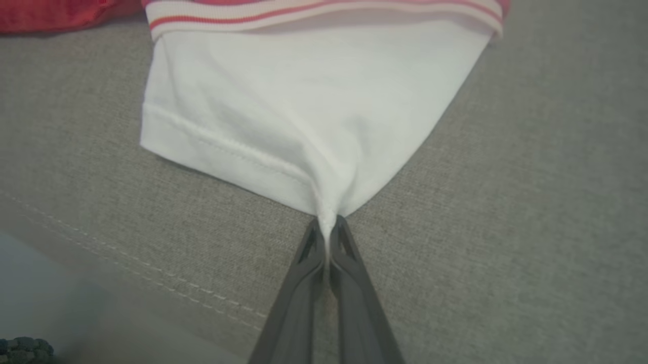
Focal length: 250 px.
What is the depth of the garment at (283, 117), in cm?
10.3
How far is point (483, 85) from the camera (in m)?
0.100
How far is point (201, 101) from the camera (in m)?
0.097
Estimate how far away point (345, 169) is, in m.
0.093
